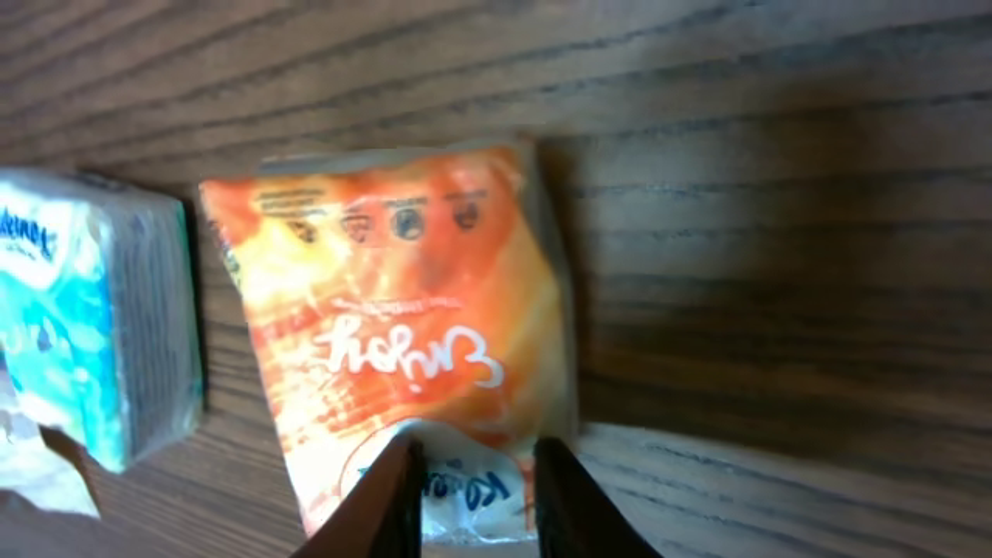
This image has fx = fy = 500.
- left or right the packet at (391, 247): Left.
